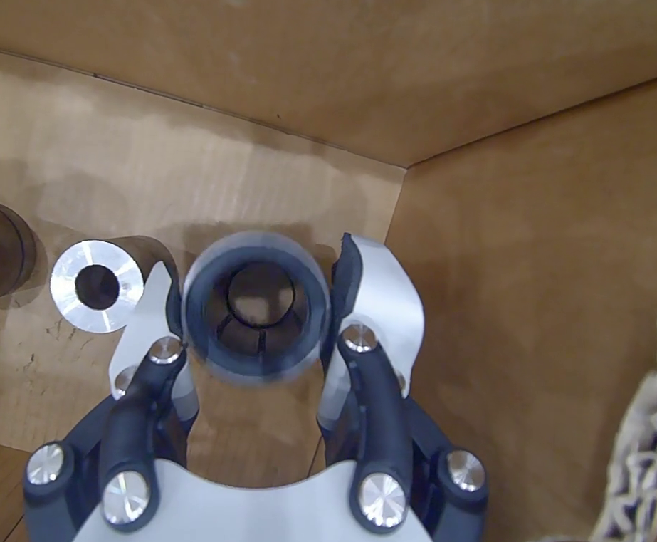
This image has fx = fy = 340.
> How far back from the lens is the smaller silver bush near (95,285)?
About 12.6 cm
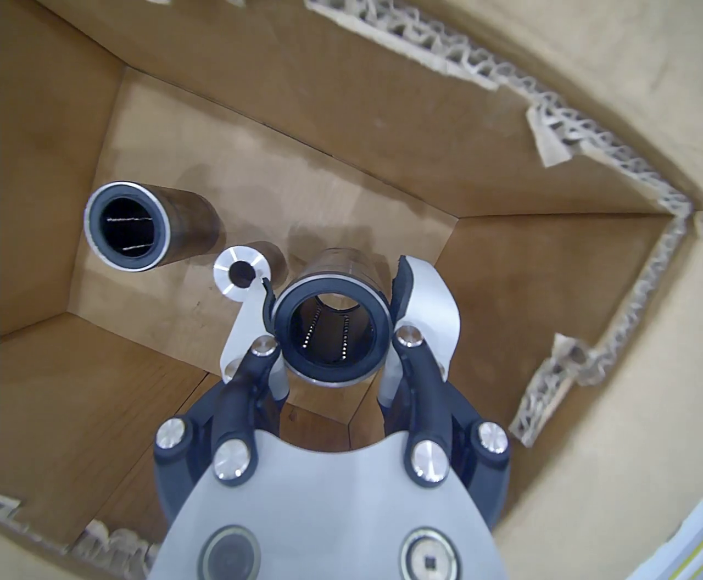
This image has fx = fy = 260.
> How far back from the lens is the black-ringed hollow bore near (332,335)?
About 12.6 cm
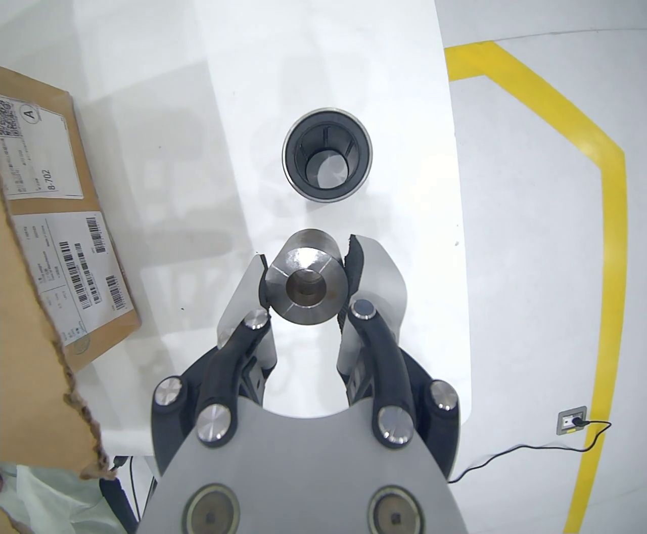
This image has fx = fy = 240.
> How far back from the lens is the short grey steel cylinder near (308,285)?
About 10.4 cm
